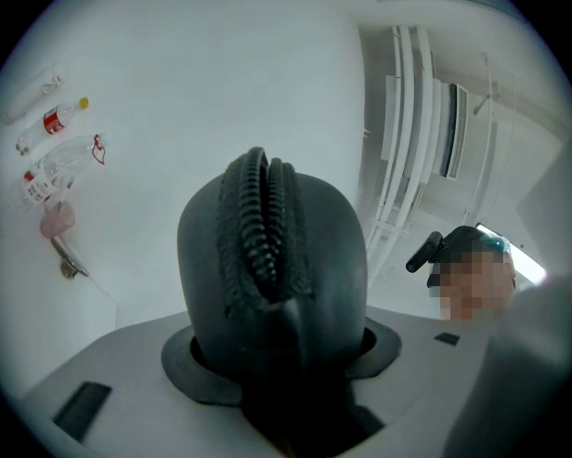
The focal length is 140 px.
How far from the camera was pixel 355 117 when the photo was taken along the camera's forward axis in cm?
88.9

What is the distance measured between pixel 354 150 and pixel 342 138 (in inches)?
10.06

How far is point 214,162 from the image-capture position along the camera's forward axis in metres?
0.415

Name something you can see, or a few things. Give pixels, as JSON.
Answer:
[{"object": "case", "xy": [273, 265]}]

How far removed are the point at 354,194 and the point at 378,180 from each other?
19.50 inches

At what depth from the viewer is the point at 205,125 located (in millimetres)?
343

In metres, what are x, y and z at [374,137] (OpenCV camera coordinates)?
(1.011, -1.043, 1.284)

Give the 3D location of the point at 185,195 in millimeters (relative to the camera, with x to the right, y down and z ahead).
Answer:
(-326, -110, 390)

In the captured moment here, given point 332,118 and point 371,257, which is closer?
point 332,118

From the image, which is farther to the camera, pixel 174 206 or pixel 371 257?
pixel 371 257

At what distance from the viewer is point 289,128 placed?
560mm

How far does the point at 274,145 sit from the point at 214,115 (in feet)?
0.889

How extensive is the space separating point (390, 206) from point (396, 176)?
32.4cm

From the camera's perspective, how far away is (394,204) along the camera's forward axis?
127.7cm

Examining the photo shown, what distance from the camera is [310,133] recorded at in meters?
0.657

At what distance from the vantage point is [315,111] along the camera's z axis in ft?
2.003

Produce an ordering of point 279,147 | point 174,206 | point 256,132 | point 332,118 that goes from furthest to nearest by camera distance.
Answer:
point 332,118 → point 279,147 → point 256,132 → point 174,206

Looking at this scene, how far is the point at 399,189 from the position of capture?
121.2 centimetres
